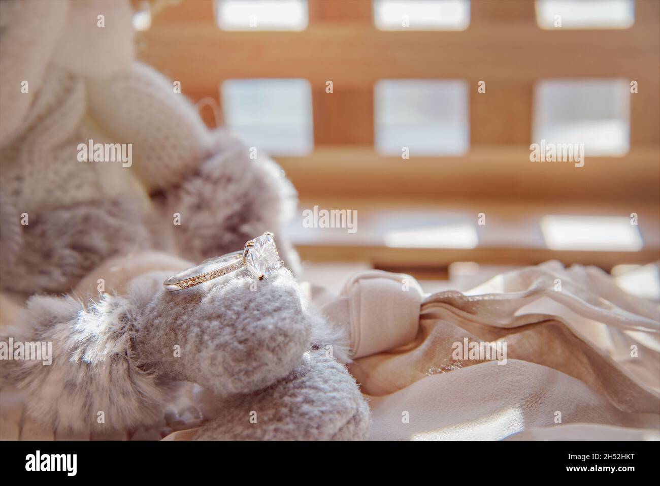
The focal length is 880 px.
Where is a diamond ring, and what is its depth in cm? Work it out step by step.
Location: (230, 263)
Endpoints: (163, 284), (276, 251)
Span in pixels = sqrt((276 - 163)^2 + (284 - 251)^2) = 118 px
Physical span: about 2.3 cm
Distance from the camera = focal length * physical span / span in pixels = 880 * 2.3 / 118 = 17.2 cm
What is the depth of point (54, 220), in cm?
20.6
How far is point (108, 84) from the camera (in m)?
0.223
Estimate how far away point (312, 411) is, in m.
0.162
